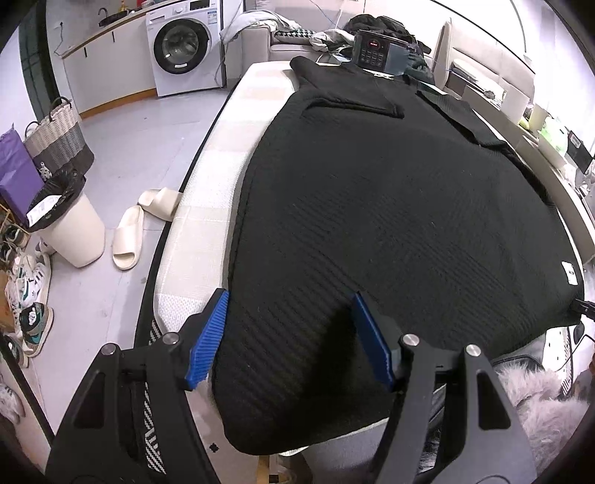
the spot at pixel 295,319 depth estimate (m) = 0.120
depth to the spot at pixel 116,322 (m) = 0.512
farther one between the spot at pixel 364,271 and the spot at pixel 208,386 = spot at pixel 364,271
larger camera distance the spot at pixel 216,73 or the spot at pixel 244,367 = spot at pixel 216,73
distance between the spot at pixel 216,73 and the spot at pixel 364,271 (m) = 2.057
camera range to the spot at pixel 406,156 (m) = 0.225
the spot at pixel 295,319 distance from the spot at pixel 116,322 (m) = 0.704
